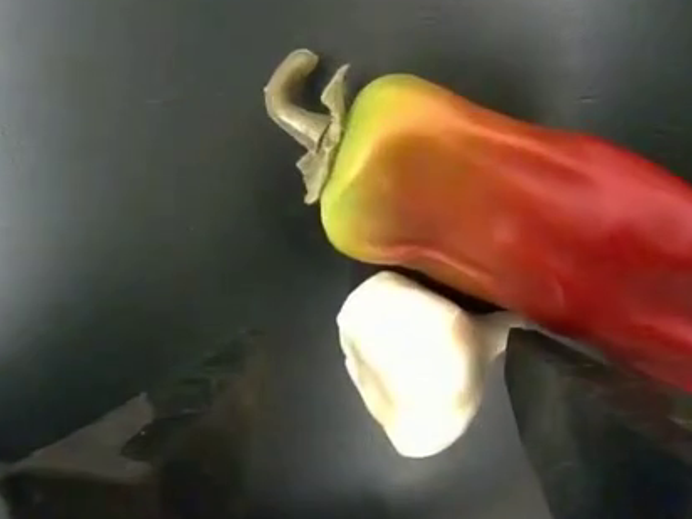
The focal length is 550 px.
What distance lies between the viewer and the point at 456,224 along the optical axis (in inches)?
3.63

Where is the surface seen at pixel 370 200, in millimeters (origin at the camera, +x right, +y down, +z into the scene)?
(4, -10, 94)

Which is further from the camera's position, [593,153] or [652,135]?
[652,135]

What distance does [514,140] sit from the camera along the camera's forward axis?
0.085 meters

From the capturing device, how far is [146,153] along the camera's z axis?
128 millimetres

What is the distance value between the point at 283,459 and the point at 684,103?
12.7 cm

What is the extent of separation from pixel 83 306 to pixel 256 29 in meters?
0.086

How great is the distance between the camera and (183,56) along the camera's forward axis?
0.120 metres

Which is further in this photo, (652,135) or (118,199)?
(118,199)

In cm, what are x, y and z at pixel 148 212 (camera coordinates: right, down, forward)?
(-4.9, -1.2, 13.3)

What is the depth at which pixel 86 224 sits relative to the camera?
5.40 inches

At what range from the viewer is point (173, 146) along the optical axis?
0.127 meters

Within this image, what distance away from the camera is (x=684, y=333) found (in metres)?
0.091

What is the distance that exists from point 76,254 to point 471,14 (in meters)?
0.112

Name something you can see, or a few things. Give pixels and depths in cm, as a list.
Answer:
- red chilli [587,235]: 8.7 cm

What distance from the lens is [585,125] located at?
110 millimetres

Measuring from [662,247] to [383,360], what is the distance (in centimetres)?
5.5

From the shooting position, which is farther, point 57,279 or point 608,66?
point 57,279
